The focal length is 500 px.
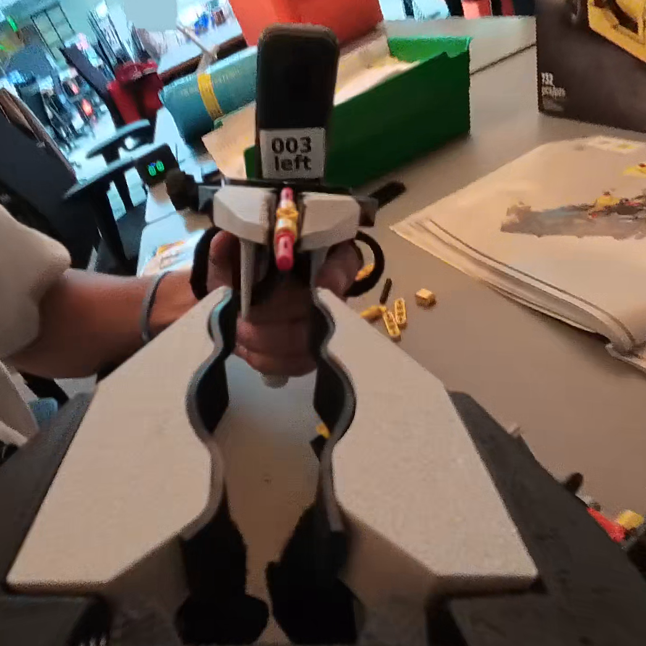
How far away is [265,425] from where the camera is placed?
345 mm

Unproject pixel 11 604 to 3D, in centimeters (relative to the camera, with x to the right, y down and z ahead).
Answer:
(-3.8, 3.5, 5.6)

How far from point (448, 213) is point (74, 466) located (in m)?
0.466

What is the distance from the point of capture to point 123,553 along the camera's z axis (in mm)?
63

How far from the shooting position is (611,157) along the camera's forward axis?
472 mm

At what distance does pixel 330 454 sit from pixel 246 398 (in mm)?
303

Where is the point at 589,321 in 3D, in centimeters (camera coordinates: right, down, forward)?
(15.4, 0.1, 30.8)

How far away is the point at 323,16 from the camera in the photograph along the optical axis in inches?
53.32

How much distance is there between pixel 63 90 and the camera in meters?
4.884

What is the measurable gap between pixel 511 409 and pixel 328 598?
0.476ft

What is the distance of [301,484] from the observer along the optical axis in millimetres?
294

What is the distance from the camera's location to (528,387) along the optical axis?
0.303 m

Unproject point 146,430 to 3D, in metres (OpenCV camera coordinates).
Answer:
(-0.031, 0.019, 0.083)

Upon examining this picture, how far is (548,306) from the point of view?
340 mm

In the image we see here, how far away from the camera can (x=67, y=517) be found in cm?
6.7
